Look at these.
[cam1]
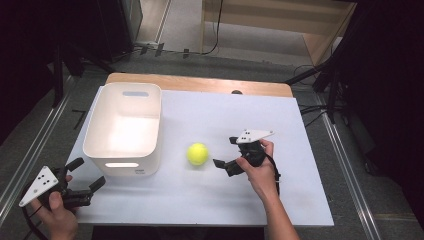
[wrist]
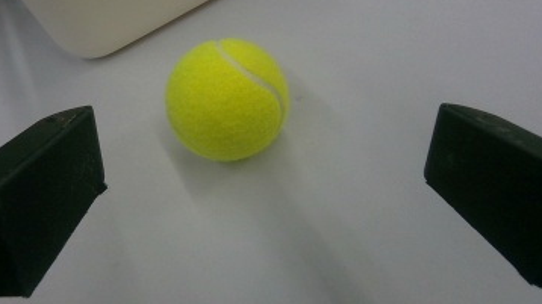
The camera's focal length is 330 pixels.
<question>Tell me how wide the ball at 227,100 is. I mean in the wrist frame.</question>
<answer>Around 0.063 m across.</answer>
